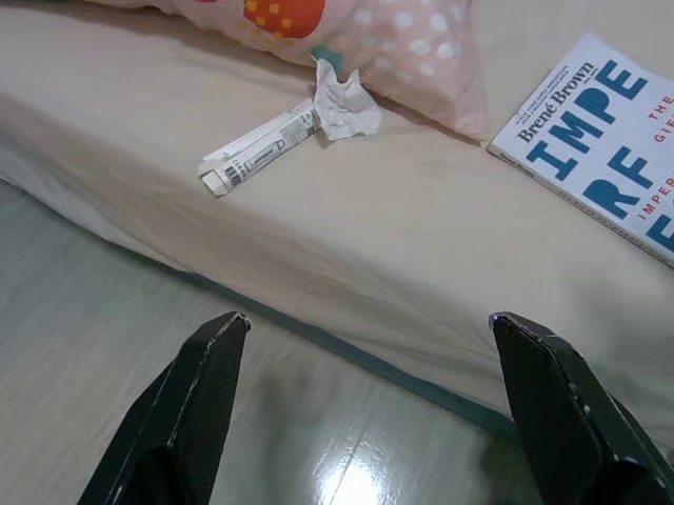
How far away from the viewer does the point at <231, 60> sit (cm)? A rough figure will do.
~46 centimeters.
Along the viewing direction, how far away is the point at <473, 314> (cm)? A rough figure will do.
~36 centimeters.
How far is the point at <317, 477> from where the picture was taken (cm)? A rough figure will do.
~68 centimeters.
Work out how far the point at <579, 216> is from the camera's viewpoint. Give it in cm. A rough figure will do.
~39 centimeters.
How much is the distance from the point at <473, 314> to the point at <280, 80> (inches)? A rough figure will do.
~12 inches.
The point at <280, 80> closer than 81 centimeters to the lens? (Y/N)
Y.
